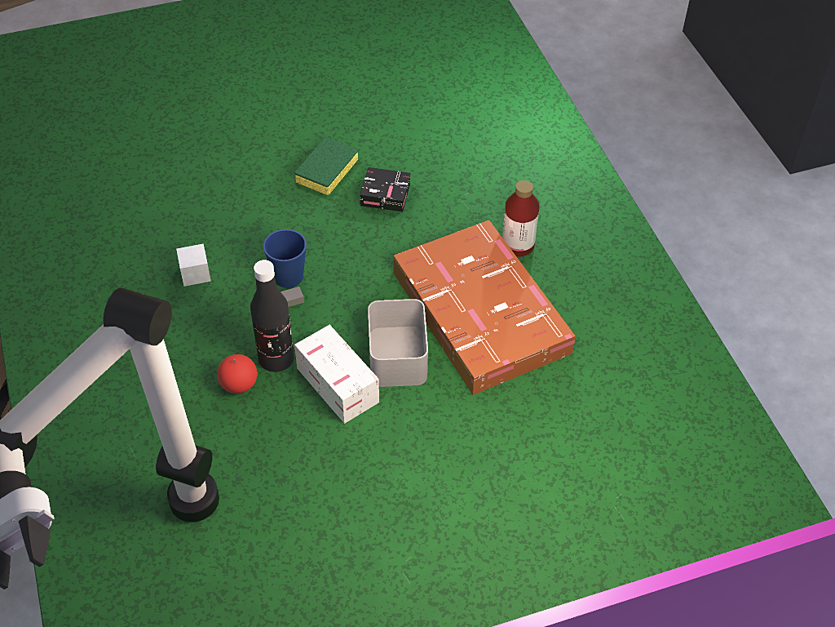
Less than 3 metres between the lens and the cup at (286, 256)? Format: JSON
Answer:
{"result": true}
which one is more distant the spot at pixel (287, 619) or the sponge at (326, 166)
Format: JSON
Answer:
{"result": "sponge at (326, 166)"}
Tell me how far it is between the cup at (286, 256) and the box at (483, 306). (Unit: m) Round it. Format: JSON
Answer:
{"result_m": 0.4}
Estimate how far from the lens the spot at pixel (372, 316) is. (Unit: m) Round it. Format: JSON
Answer:
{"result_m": 2.0}
So how far away from us is the spot at pixel (93, 500) in this picture, in m? Round it. Format: JSON
Answer:
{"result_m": 1.8}
Tell me the distance between the bin at (398, 342) and the sponge at (326, 166). (Unit: m) Round it. Format: JSON
Answer:
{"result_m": 0.4}
What is the distance between the camera and the box at (483, 306), in m? Round it. Format: JSON
Answer:
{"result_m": 2.0}
Is the distance from the camera to the spot at pixel (470, 260) greater than the distance to the spot at pixel (612, 566)? Format: JSON
Answer:
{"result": true}
